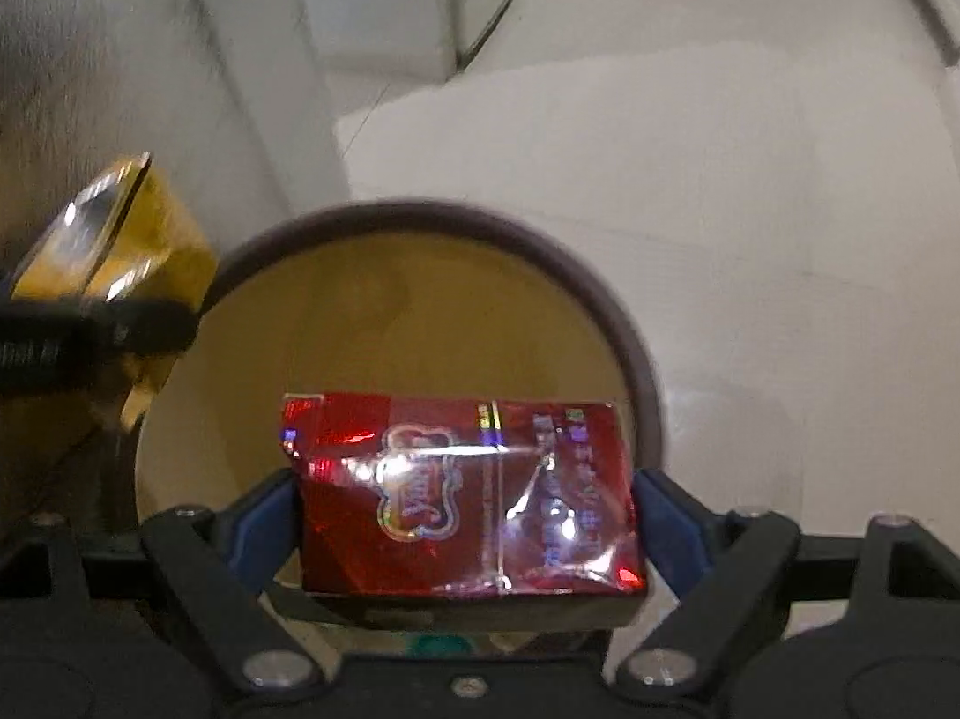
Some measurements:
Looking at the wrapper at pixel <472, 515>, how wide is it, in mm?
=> 65 millimeters.
